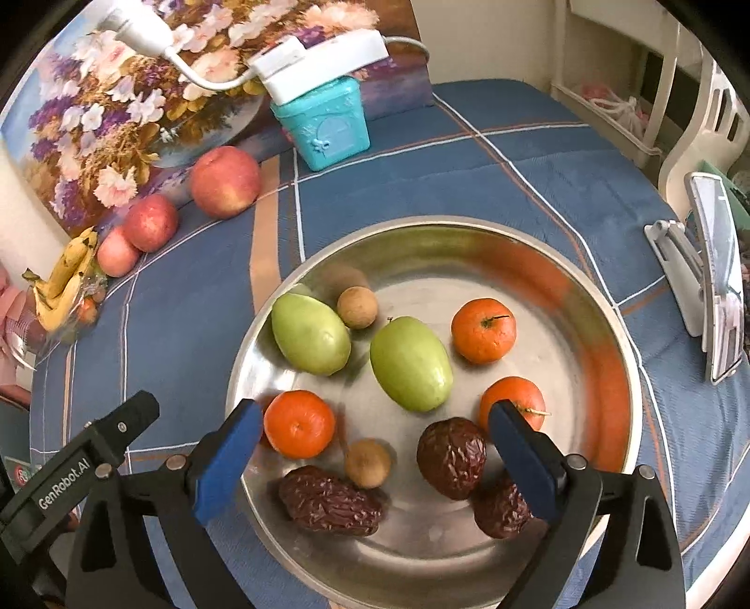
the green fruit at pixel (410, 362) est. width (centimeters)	4
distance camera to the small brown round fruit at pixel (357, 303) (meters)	0.17
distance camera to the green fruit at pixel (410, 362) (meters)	0.13
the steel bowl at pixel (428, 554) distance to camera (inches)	5
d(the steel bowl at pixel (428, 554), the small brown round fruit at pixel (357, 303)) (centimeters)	16
